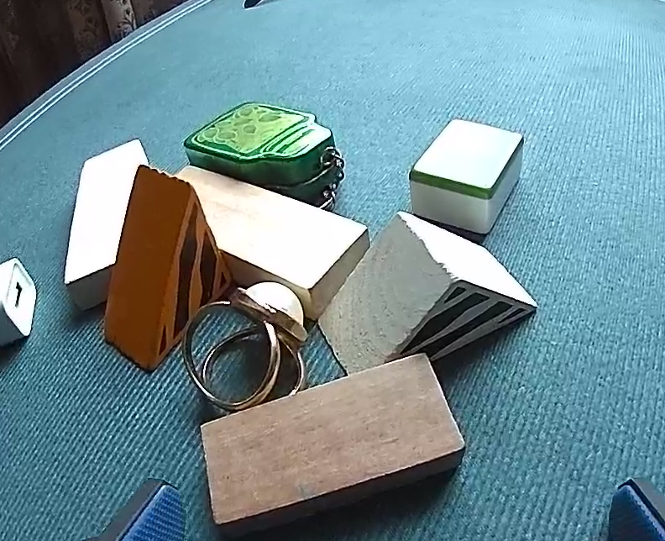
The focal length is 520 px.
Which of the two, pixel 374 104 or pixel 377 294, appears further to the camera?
pixel 374 104

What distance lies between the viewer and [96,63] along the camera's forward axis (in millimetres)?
423

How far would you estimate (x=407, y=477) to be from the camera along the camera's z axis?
0.109 meters

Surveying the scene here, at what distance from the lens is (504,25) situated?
309 mm

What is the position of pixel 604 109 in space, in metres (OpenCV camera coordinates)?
(0.129, -0.082, 0.219)

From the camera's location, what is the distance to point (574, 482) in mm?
107

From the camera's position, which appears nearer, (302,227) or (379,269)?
(379,269)

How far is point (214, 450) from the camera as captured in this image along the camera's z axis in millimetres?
117

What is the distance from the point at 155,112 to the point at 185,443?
223mm

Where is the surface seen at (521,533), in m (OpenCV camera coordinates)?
(0.042, 0.060, 0.101)

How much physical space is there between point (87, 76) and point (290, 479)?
41.3 cm

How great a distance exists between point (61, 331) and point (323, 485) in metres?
0.125

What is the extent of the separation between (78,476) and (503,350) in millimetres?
130

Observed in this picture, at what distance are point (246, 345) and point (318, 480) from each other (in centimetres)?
5.7

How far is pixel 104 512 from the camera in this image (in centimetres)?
12.3

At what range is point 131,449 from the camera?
0.136 meters

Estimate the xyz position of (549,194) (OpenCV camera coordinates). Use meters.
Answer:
(0.079, -0.030, 0.179)

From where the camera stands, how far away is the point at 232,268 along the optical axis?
16.7cm

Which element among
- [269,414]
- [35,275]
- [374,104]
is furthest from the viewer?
[374,104]

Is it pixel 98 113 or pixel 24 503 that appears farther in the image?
pixel 98 113

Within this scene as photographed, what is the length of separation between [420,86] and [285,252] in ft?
0.467

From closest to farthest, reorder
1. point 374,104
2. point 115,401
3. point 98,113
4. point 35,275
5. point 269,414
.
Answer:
point 269,414
point 115,401
point 35,275
point 374,104
point 98,113

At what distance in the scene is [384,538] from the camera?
0.353 feet
